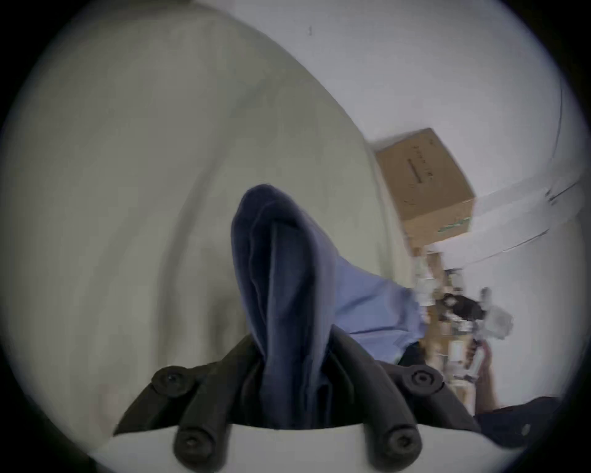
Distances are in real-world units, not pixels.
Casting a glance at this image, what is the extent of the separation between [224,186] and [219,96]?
18.5 cm

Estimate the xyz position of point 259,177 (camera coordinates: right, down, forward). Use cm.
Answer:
(-4.8, -8.0, 22.0)

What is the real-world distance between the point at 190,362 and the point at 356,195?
0.502 metres

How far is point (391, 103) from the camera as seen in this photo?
0.751m

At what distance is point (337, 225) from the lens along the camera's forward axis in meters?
0.334

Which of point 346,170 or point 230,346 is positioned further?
point 346,170

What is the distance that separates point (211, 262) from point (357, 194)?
441 mm

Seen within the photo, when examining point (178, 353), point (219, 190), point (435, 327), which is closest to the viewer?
point (178, 353)

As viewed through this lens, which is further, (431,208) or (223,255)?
(431,208)

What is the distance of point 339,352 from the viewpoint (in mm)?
65

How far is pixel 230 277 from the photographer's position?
0.506ft

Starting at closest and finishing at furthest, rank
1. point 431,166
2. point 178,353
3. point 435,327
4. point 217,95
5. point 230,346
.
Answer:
1. point 178,353
2. point 230,346
3. point 217,95
4. point 431,166
5. point 435,327

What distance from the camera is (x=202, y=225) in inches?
5.82

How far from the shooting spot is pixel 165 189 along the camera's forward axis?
127 mm

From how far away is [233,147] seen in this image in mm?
202

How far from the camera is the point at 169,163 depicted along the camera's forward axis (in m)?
0.134

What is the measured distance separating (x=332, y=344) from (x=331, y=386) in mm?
21

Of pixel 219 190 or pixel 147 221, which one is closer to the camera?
pixel 147 221

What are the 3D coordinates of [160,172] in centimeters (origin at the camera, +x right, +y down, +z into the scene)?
(-12.8, -6.2, 12.6)

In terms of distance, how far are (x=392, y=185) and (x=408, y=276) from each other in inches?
22.41

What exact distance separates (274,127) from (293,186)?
5.17 inches

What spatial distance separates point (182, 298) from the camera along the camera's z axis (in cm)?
11.7

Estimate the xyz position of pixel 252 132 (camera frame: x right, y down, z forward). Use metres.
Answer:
(-0.068, -0.165, 0.239)
